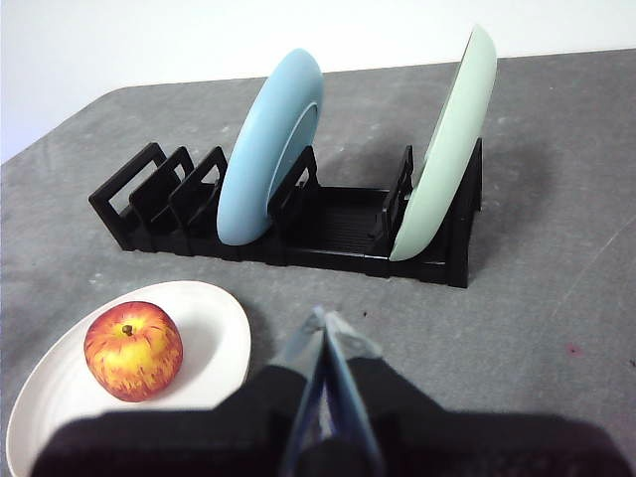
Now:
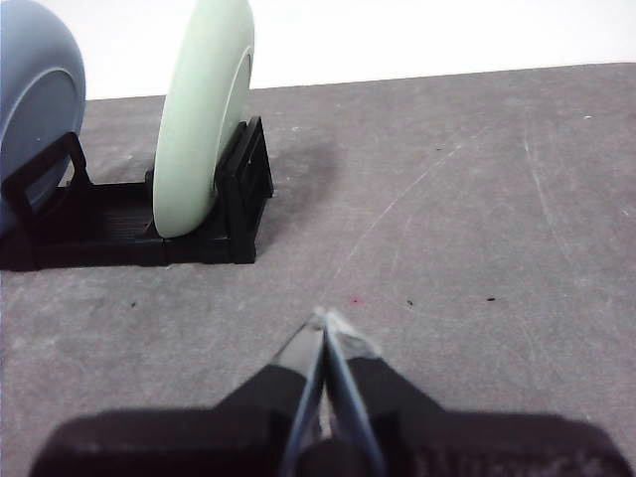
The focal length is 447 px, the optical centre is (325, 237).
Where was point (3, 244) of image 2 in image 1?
[262, 245]
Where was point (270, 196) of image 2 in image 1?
[478, 209]
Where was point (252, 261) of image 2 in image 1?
[466, 286]
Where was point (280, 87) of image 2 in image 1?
hidden
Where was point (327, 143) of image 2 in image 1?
[539, 143]
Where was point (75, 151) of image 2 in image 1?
[310, 161]
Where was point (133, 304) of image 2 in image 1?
[365, 313]
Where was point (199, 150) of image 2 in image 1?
[442, 209]
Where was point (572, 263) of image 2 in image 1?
out of view
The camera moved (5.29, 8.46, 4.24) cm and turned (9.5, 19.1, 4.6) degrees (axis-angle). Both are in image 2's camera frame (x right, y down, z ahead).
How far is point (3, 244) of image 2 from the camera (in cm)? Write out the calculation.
In image 1: (262, 245)
Lens distortion: small
Without the rotation = (262, 245) rotated by (-9.5, -19.1, -4.6) degrees = (97, 338)
Shift in x = 97 - 3 = 94 px
Pixels from centre = 97 - 325 = -228 px
Depth = (focal length × move right - pixels from centre × move ahead) / shift = (447 × 5.29 - (-228) × 4.24) / 94 = (2364.63 - (-966.72)) / 94 = 3331.35 / 94 = 35.4 cm
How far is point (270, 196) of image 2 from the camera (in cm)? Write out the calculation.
In image 1: (478, 209)
Lens distortion: small
Without the rotation = (478, 209) rotated by (-9.5, -19.1, -4.6) degrees = (324, 278)
Shift in y = 278 - 196 = 82 px
Pixels from centre = 278 - 237 = 41 px
Depth = (focal length × move down - pixels from centre × move ahead) / shift = (447 × 8.46 - 41 × 4.24) / 82 = (3781.62 - 173.84) / 82 = 3607.78 / 82 = 44.0 cm
